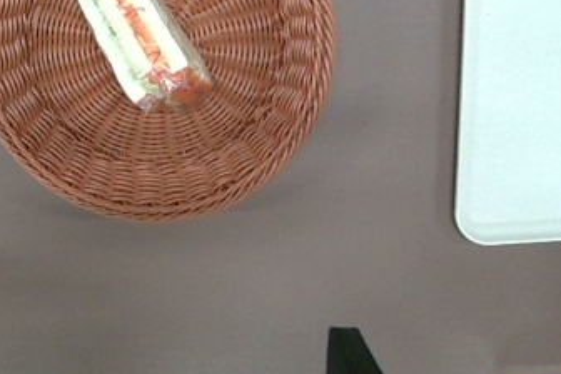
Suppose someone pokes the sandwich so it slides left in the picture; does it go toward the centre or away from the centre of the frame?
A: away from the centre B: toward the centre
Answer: A
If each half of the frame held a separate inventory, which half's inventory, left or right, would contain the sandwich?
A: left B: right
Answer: A
